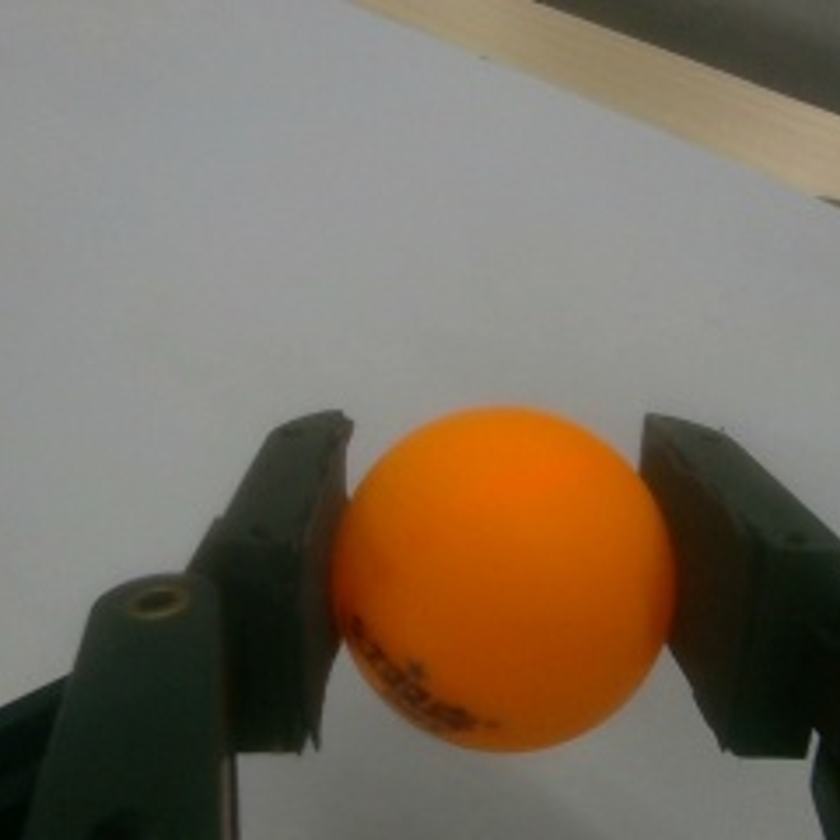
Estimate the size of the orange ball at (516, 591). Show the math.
Real size: about 3.5 cm
Edges: (382, 457), (624, 700)
Size in the image = sqrt((624 - 382)^2 + (700 - 457)^2) = 343 px
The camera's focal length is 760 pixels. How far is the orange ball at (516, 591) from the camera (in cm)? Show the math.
Depth = focal length * real size / size in the image = 760 * 3.5 / 343 = 7.8 cm
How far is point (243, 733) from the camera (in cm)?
7.2
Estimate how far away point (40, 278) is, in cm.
22.6
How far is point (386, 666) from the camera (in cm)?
7.4
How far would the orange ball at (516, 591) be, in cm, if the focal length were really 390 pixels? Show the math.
Depth = focal length * real size / size in the image = 390 * 3.5 / 343 = 4.0 cm
